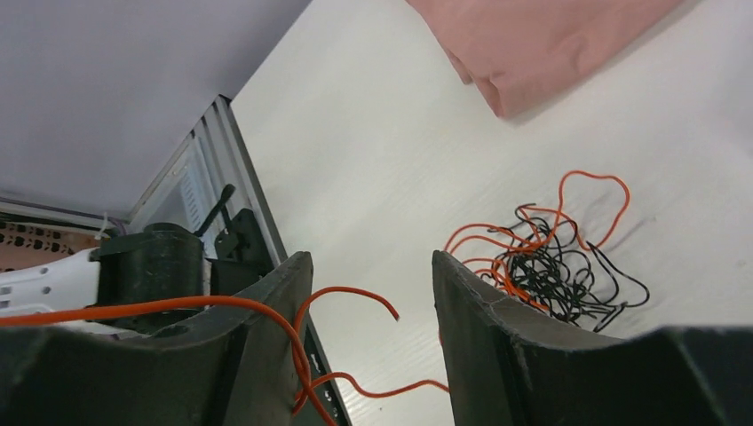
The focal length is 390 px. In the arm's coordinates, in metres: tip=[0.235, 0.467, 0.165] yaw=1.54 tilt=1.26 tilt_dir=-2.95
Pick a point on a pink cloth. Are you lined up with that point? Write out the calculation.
Pink cloth: at (524, 46)
Where the gripper would land if lowered straight down: (495, 291)
Gap right in the picture ~ 0.046 m
Gap up in the picture ~ 0.171 m
Picture right, in the arm's axes = (cos(yaw), sin(yaw)) = (cos(1.54), sin(1.54)) = (0.031, 1.000)
Picture up, in the arm's axes = (-sin(yaw), cos(yaw)) = (-1.000, 0.031)
Move = gap right * picture right + gap up * picture up = 0.046 * (0.031, 1.000) + 0.171 * (-1.000, 0.031) = (-0.170, 0.051) m
Goal = tip + move = (0.235, 0.467) + (-0.170, 0.051) = (0.065, 0.518) m
Distance to move = sqrt((-0.170)**2 + 0.051**2) = 0.177 m
Lined up (within 0.02 m)? 0.177 >= 0.02, so no
